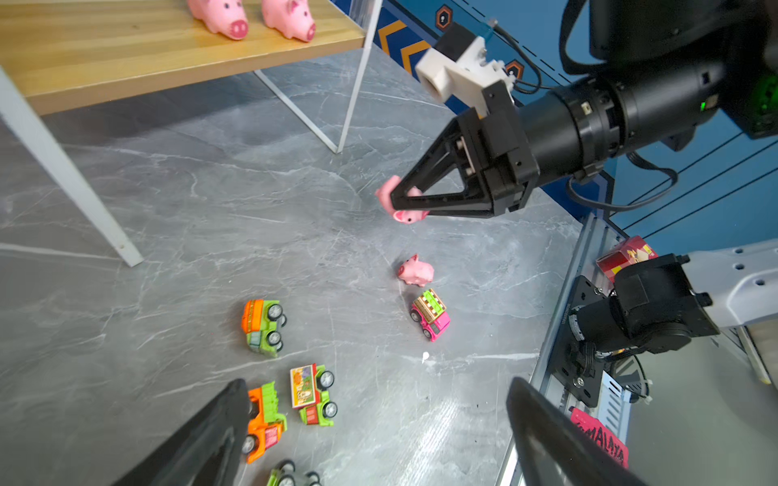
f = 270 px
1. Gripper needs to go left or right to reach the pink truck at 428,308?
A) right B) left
A) right
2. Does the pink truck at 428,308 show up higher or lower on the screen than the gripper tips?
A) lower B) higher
B) higher
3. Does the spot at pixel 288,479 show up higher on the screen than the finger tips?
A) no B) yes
A) no
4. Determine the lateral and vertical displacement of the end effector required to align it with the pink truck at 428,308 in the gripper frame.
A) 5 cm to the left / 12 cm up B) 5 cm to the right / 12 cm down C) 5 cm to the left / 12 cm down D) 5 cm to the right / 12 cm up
B) 5 cm to the right / 12 cm down
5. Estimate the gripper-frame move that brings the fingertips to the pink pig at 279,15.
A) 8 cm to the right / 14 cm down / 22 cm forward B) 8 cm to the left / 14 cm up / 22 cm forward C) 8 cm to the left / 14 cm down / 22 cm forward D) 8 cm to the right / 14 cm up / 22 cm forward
B) 8 cm to the left / 14 cm up / 22 cm forward
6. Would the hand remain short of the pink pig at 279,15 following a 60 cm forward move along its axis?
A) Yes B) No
B) No
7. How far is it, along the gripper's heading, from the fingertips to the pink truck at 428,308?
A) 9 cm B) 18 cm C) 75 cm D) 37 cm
B) 18 cm
